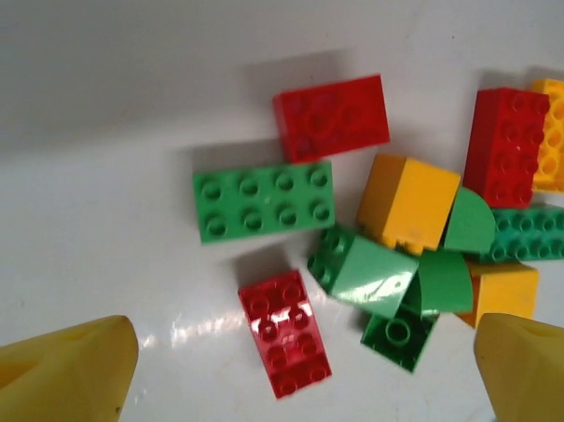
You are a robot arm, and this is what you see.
If a divider is placed between the green brick near column 272, row 198 and the yellow brick near column 408, row 194, on which side of it in the image does the green brick near column 272, row 198 end up, right or left?
Answer: Left
Scanning the photo from left to right, which object comes up first: the yellow brick near column 408, row 194 or the green brick near column 272, row 198?
Answer: The green brick
